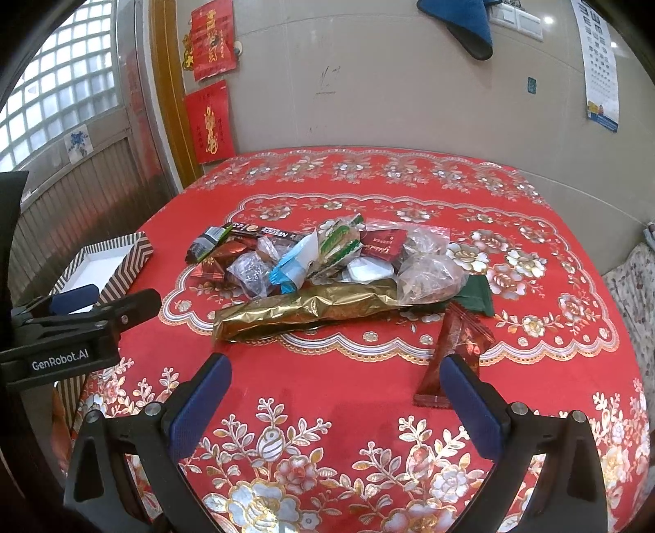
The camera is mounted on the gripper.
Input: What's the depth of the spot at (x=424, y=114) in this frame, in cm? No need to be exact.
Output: About 52 centimetres from the camera.
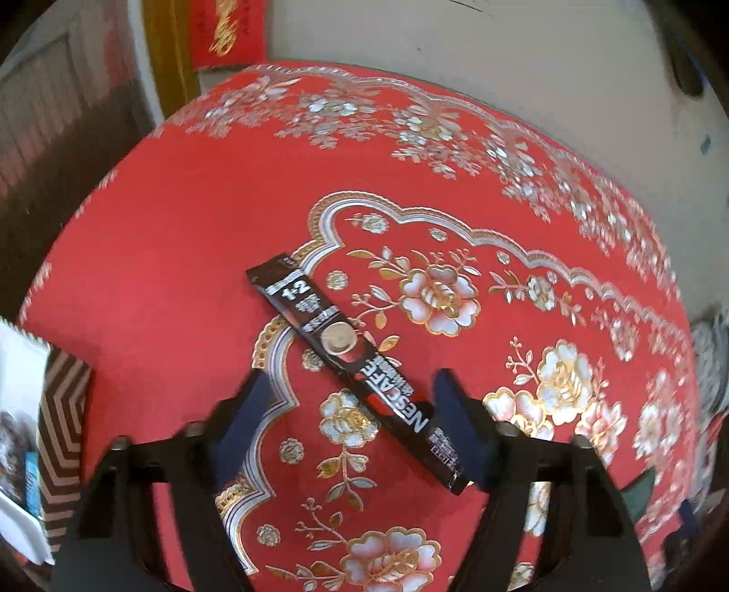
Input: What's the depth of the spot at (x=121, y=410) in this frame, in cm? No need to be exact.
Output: About 10 centimetres from the camera.
